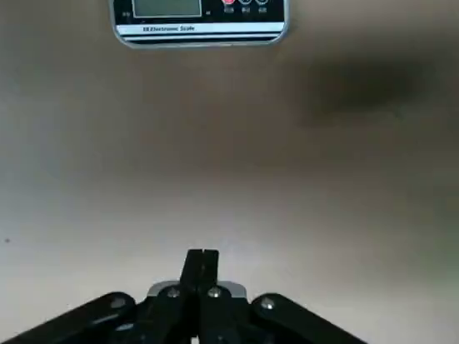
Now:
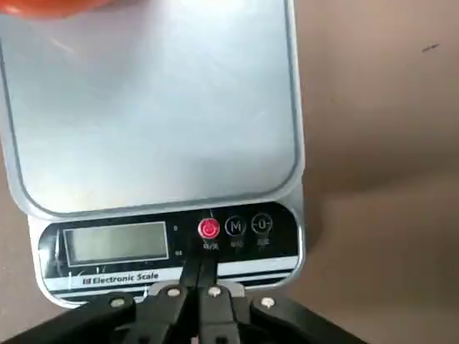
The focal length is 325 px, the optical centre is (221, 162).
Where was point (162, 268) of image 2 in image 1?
[196, 23]
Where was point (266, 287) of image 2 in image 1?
[262, 44]
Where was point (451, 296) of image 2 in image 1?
[378, 74]
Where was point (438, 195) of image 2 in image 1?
[372, 1]
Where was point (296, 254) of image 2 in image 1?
[283, 21]
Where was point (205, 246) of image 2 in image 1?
[225, 10]
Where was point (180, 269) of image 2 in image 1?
[208, 25]
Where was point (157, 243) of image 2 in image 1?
[194, 5]
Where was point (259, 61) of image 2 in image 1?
out of view
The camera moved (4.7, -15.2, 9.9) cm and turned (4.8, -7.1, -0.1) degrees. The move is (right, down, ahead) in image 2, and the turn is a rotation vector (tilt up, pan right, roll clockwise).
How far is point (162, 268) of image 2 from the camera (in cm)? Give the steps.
Same point in image 1: (196, 23)
Lens distortion: small
With the camera's turn undone = (196, 23) rotated by (-4.8, 7.1, 0.1) degrees = (237, 54)
Parallax in y = 54 − 268 = -214 px
Pixels from centre = 54 − 162 = -108 px
Depth = (focal length × move down − pixels from centre × move ahead) / parallax = (325 × (-15.2) − (-108) × 9.9) / (-214) = (-4940 − (-1069.2)) / (-214) = -3870.8 / (-214) = 18.1 cm
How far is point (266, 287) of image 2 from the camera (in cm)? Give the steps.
Same point in image 1: (262, 44)
Lens distortion: small
With the camera's turn undone = (262, 44) rotated by (-4.8, 7.1, 0.1) degrees = (302, 72)
Parallax in y = 72 − 287 = -215 px
Pixels from centre = 72 − 162 = -90 px
Depth = (focal length × move down − pixels from centre × move ahead) / parallax = (325 × (-15.2) − (-90) × 9.9) / (-215) = (-4940 − (-891)) / (-215) = -4049 / (-215) = 18.8 cm
